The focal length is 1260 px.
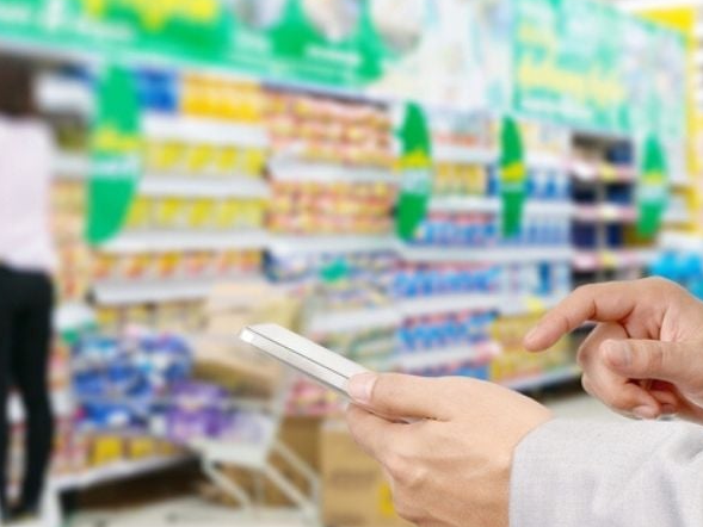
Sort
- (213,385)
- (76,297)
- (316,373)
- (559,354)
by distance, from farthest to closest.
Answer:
1. (559,354)
2. (76,297)
3. (213,385)
4. (316,373)

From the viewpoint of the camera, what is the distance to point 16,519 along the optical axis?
4.39 meters

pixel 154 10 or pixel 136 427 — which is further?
pixel 154 10

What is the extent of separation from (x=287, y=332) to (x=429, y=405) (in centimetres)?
16

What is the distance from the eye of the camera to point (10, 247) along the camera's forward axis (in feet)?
14.4

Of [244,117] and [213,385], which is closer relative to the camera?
[213,385]

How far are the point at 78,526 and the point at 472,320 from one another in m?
4.12

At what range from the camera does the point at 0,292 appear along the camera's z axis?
4368 mm

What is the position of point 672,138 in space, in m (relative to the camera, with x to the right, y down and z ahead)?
(2.76, -1.07, 10.87)

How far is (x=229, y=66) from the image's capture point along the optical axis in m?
5.92

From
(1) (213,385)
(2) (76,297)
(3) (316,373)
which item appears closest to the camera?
(3) (316,373)

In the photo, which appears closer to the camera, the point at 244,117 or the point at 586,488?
the point at 586,488

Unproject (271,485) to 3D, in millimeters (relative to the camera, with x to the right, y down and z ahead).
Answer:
(-350, 975, 5514)

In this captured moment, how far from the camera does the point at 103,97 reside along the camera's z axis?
209 inches

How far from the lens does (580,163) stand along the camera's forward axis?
367 inches

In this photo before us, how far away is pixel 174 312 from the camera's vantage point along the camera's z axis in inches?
227

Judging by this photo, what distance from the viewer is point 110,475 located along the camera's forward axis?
18.2ft

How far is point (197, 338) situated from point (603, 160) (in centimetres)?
648

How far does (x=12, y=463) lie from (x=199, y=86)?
6.20 feet

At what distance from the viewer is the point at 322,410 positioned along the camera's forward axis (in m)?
5.17

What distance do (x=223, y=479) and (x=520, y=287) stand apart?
184 inches

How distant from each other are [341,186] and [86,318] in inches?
78.1

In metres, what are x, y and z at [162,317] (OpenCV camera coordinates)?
(-0.85, 0.25, 5.71)
